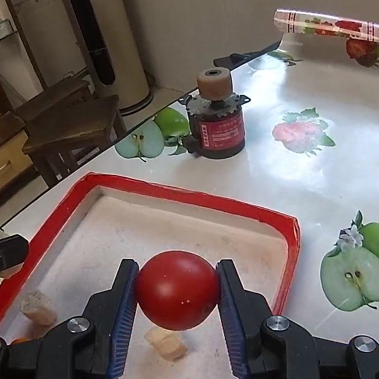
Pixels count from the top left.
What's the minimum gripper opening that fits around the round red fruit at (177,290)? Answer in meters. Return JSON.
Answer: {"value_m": 0.031}
